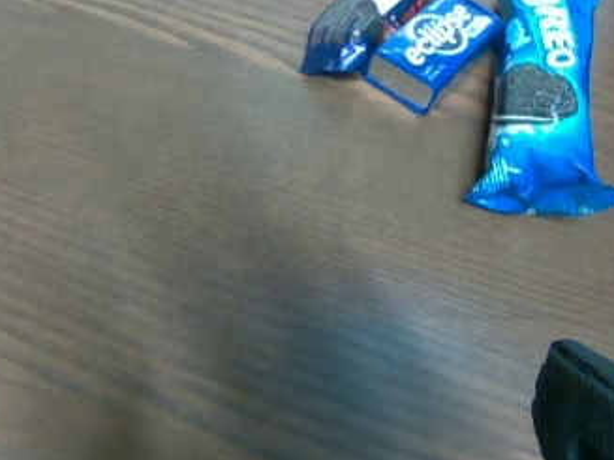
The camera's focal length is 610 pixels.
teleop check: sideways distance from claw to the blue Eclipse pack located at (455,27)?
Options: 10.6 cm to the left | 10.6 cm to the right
10.6 cm to the right

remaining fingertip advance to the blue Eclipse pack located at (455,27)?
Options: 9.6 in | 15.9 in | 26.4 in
9.6 in

